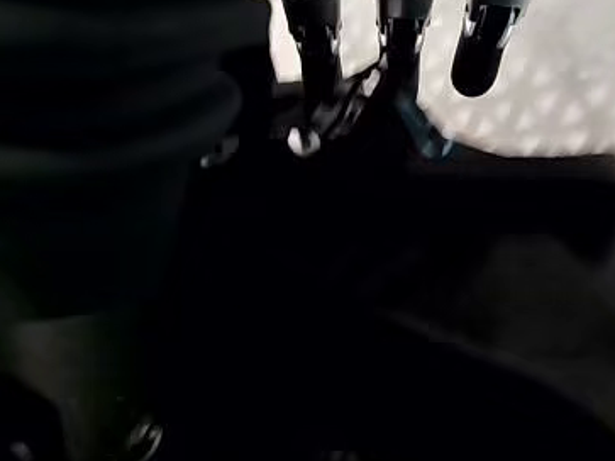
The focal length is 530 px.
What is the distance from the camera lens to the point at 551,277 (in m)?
0.136

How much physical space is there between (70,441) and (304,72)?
11.2 centimetres

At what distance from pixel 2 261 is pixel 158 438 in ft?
0.177

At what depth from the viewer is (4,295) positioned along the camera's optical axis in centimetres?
6.9

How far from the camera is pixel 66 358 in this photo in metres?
0.080

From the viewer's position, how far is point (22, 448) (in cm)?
10.4

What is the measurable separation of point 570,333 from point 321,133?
97 mm

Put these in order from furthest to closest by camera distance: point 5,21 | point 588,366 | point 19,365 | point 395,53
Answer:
1. point 395,53
2. point 588,366
3. point 19,365
4. point 5,21

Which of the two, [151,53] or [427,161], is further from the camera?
[427,161]

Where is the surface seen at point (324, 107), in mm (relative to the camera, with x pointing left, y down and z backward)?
(-6, -39, -171)

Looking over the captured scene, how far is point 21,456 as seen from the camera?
106 millimetres

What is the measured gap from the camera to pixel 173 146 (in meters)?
0.060

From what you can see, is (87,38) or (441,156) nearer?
(87,38)

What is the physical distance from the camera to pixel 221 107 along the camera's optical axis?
64 mm

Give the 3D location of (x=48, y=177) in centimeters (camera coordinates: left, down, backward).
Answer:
(2.6, -0.5, -5.5)

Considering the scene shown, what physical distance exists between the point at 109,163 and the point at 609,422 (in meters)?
0.108

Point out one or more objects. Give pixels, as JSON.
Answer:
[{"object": "black garment", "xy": [510, 360]}]

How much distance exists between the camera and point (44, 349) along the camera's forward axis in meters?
0.078
